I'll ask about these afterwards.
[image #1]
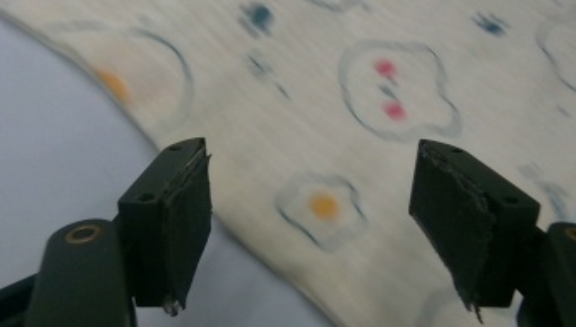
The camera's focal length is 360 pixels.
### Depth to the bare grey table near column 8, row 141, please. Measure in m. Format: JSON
{"value_m": 0.136}

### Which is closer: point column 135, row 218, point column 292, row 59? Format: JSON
{"value": "point column 135, row 218"}

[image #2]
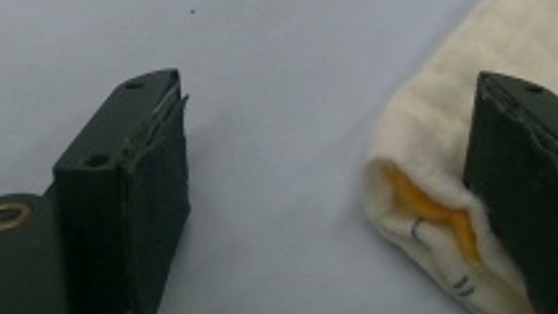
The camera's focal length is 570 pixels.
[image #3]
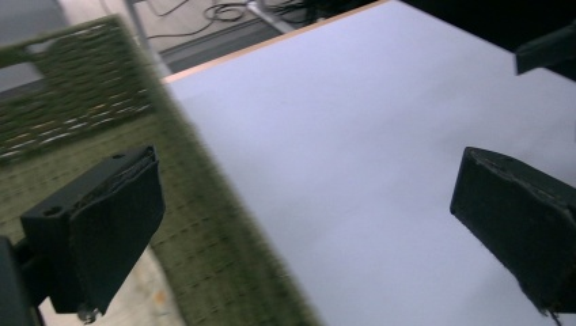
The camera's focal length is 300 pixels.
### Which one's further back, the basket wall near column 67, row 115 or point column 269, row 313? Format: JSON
{"value": "basket wall near column 67, row 115"}

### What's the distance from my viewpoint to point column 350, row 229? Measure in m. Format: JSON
{"value_m": 0.274}

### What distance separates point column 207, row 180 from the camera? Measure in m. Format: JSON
{"value_m": 0.201}

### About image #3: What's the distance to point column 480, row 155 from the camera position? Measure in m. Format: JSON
{"value_m": 0.077}

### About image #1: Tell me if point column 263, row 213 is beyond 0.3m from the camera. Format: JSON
{"value": false}

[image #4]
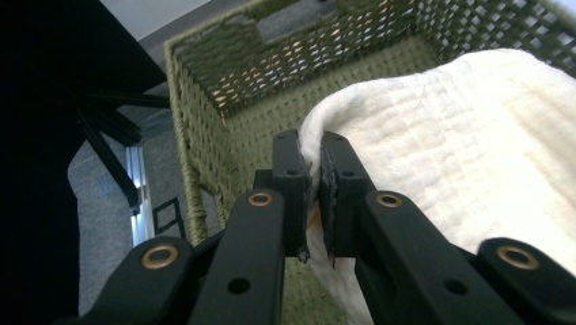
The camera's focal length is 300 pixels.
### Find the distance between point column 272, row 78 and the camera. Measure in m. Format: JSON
{"value_m": 0.347}

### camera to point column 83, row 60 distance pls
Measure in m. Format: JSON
{"value_m": 1.007}

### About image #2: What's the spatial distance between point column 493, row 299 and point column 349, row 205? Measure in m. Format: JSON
{"value_m": 0.030}

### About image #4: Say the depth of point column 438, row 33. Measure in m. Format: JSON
{"value_m": 0.299}

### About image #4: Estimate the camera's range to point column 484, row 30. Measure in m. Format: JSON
{"value_m": 0.238}

